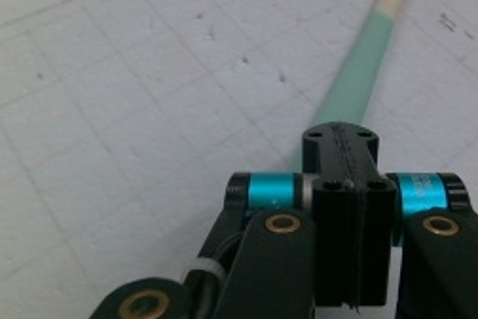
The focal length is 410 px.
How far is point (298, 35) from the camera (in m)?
0.151
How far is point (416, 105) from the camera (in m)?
0.141
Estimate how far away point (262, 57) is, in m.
0.143
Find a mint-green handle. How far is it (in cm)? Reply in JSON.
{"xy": [344, 105], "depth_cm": 13.7}
